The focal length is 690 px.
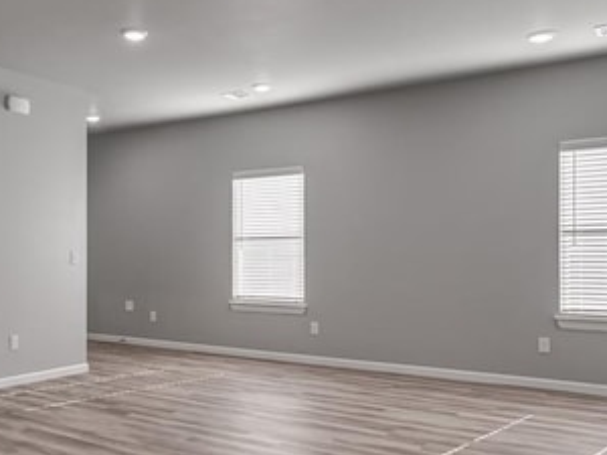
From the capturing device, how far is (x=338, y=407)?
5216mm

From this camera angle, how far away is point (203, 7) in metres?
4.58

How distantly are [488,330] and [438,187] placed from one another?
1399mm

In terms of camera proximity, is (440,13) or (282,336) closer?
(440,13)

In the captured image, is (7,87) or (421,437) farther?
(7,87)

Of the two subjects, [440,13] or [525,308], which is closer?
[440,13]

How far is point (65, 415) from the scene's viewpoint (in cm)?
462

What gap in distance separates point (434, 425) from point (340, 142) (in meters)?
3.46

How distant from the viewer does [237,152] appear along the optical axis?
7.99 metres

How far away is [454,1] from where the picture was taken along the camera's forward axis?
15.4 ft

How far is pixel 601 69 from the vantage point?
6161 millimetres

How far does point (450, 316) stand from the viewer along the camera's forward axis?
670 centimetres

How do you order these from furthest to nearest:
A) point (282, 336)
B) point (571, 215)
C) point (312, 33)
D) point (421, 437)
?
point (282, 336), point (571, 215), point (312, 33), point (421, 437)

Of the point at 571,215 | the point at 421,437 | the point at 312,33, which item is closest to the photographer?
the point at 421,437

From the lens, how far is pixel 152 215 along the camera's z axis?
28.1ft

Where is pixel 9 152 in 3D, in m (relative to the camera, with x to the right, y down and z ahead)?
(-2.54, -0.65, 5.72)

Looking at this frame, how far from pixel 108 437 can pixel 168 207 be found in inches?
183

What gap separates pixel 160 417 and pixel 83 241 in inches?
96.2

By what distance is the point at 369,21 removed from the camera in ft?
16.5

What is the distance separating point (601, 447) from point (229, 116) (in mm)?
5218

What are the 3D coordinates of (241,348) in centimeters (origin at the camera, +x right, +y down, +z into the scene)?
(-72, 140, 789)

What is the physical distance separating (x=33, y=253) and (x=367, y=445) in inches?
137

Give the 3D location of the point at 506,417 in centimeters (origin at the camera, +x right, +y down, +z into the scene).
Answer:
(139, 134, 507)
